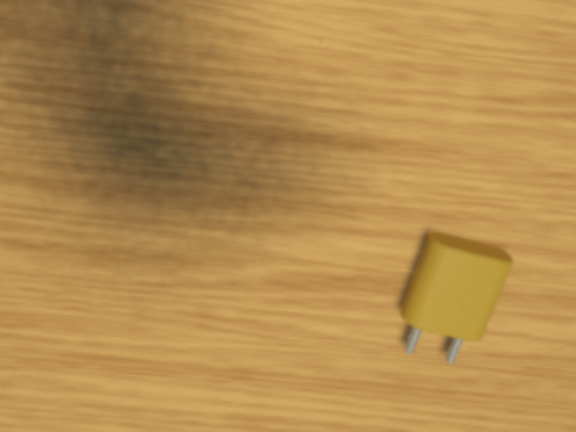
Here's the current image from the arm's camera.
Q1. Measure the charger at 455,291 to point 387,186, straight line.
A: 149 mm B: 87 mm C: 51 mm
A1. C

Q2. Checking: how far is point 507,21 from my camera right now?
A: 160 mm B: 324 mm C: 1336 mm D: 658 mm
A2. B

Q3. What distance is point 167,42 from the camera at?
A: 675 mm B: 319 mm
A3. B

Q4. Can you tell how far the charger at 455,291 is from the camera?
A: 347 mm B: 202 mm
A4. A

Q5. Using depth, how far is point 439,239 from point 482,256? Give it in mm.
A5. 18 mm

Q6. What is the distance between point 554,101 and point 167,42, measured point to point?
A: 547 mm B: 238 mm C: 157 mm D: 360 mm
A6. C

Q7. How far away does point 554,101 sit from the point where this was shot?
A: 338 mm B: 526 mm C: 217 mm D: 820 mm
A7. A

